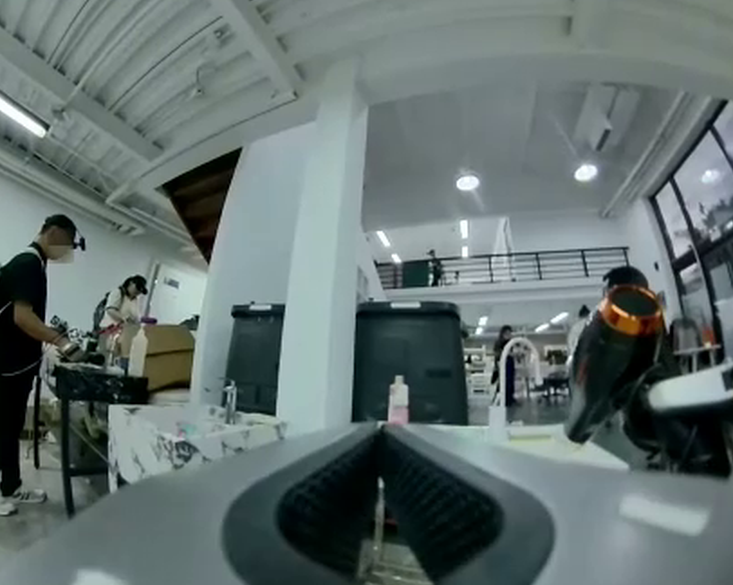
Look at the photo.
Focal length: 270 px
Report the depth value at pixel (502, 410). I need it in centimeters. 81.9
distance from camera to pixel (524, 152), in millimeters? 4695
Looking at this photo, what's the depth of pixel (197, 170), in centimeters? 248.8
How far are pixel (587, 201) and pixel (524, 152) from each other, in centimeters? 229.5
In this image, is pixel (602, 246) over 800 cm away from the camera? nope
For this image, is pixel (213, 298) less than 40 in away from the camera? nope
